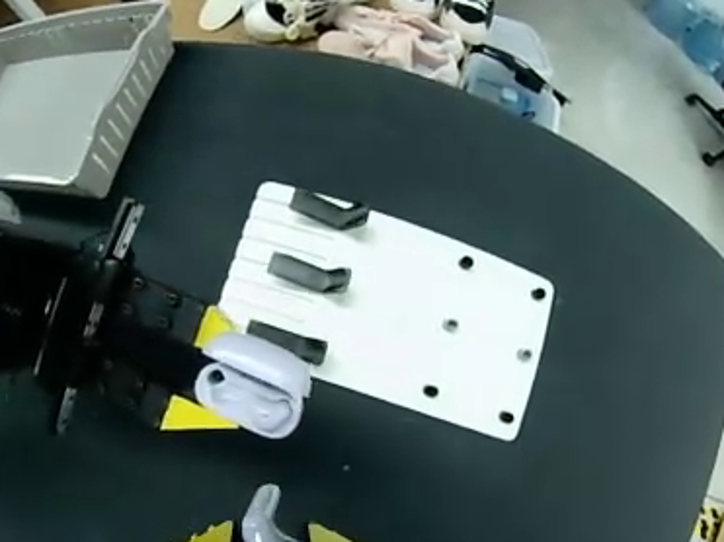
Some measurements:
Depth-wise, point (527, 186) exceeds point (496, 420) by 6.7 centimeters.
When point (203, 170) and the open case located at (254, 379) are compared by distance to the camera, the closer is the open case located at (254, 379).
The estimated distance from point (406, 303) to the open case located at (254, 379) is 21.3 centimeters.
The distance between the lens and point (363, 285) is 36.4 centimeters.
